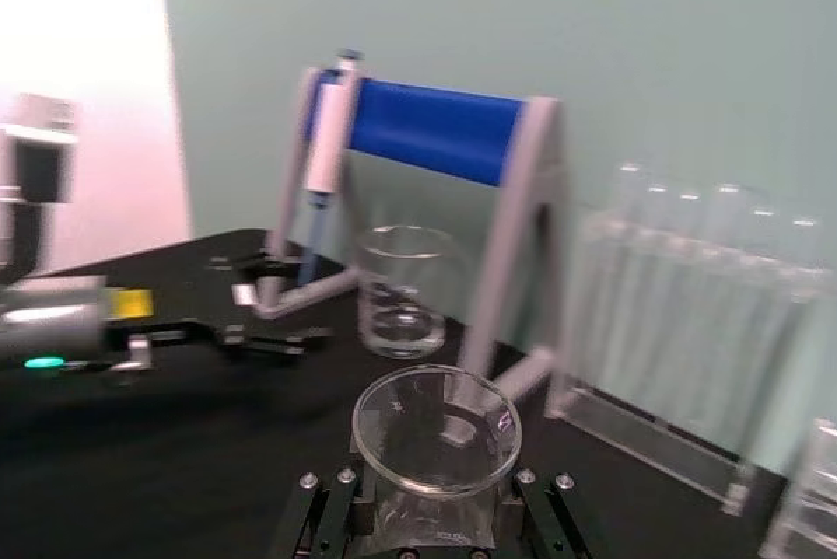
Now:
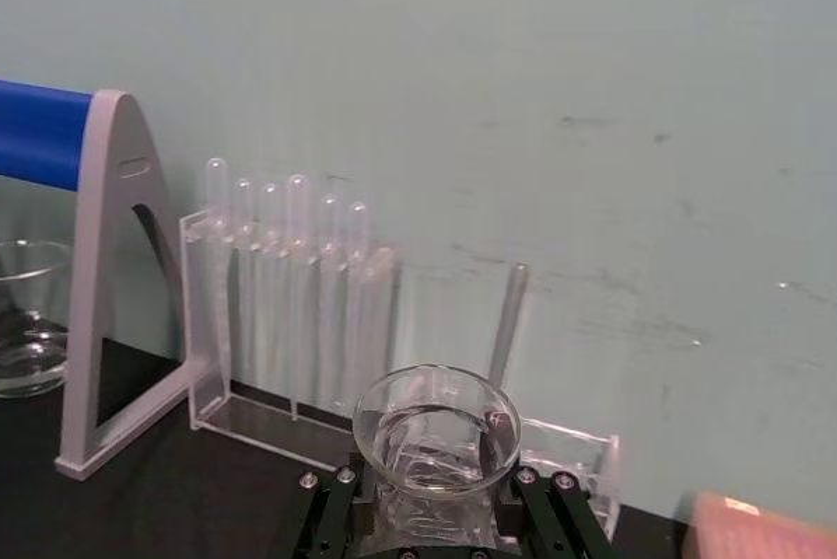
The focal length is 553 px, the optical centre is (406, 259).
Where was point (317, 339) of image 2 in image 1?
[687, 352]
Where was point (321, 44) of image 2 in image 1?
[759, 48]
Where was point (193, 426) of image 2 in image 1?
[549, 415]
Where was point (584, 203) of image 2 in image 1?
out of view
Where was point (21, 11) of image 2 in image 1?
[436, 30]
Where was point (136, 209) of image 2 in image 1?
[537, 206]
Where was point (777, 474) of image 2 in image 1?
out of view
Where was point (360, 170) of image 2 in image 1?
[782, 182]
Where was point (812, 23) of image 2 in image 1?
out of view
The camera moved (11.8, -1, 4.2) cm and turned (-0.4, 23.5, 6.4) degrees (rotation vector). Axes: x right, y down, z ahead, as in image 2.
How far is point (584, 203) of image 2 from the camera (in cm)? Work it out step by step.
In image 1: out of view, so can't triangulate
Estimated depth ≈ 36.7 cm
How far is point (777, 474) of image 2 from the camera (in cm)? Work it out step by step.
In image 1: out of view, so can't triangulate
Estimated depth ≈ 38.2 cm
